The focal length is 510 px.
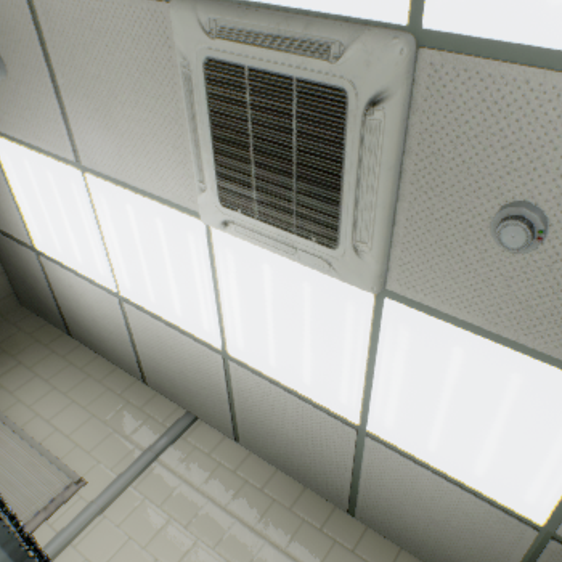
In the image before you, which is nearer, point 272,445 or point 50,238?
point 272,445

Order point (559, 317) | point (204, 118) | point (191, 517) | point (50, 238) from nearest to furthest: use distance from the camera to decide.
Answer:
point (559, 317), point (204, 118), point (191, 517), point (50, 238)

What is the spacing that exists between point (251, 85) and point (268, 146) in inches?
9.1

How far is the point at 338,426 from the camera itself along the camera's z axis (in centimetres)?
293

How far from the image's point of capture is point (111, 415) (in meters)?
4.17

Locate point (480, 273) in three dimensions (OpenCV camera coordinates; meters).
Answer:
(0.73, -0.02, 1.83)

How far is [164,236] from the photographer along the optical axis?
2.98 m

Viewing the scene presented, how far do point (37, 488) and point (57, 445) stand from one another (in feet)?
1.29

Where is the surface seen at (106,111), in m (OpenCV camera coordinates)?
(-0.88, -0.86, 2.69)

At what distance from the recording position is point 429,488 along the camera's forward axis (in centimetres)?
271

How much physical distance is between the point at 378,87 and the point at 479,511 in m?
2.13

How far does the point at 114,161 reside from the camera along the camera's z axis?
288cm

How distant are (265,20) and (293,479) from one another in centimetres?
299

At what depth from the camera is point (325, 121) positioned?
1.82m

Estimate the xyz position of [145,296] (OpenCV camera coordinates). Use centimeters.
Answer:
(-91, 11, 352)

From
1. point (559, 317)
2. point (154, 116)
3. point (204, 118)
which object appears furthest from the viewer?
point (154, 116)

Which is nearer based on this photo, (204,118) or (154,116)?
(204,118)

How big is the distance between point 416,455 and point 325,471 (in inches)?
33.9

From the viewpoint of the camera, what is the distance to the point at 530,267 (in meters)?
1.70

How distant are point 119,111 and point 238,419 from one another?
2166 mm

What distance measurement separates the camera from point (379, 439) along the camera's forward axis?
277cm

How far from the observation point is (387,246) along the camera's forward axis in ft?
6.58

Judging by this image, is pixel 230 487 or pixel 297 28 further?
pixel 230 487
